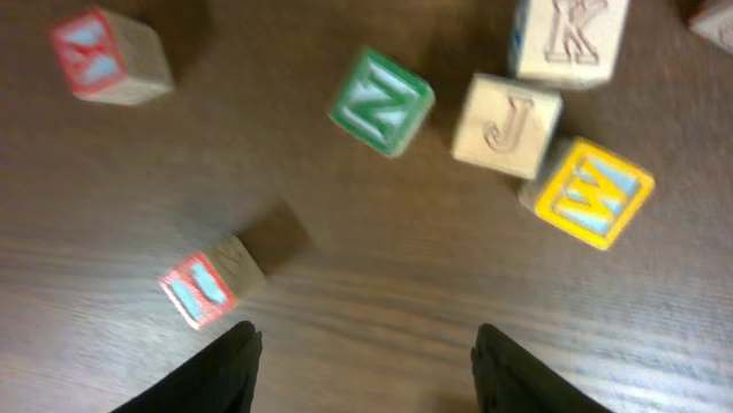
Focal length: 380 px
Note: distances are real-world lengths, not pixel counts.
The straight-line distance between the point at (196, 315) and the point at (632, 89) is 21 centimeters.
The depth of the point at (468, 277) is 18 centimeters.
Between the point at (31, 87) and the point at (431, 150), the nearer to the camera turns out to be the point at (431, 150).
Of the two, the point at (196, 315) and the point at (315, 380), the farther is the point at (315, 380).
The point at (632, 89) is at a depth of 15 centimeters.
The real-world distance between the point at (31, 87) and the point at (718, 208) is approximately 34 centimeters.
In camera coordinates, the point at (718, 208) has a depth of 15 centimeters.
